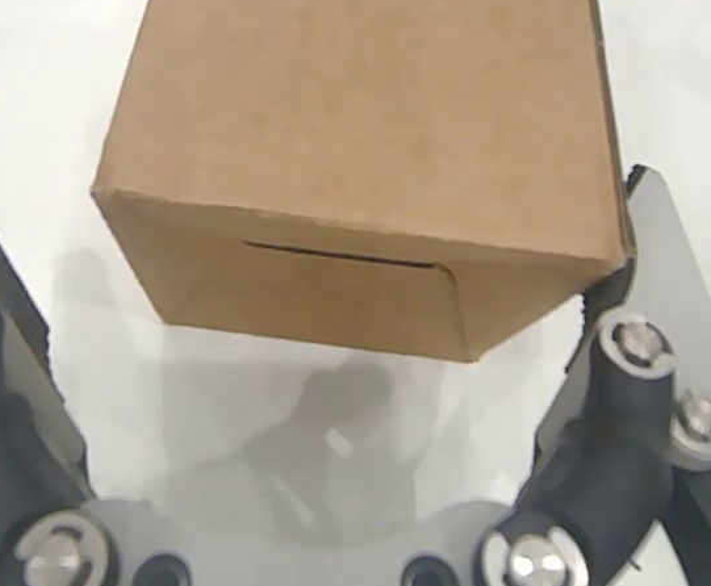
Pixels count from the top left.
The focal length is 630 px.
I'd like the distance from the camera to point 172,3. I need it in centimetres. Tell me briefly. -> Depth: 10.1 cm.
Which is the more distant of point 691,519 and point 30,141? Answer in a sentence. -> Point 30,141 lies farther out.
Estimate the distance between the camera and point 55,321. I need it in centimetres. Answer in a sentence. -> It's 16.1 cm away.
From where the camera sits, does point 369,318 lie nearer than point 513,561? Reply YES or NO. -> NO
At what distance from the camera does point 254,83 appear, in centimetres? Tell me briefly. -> 9.8 cm, roughly.
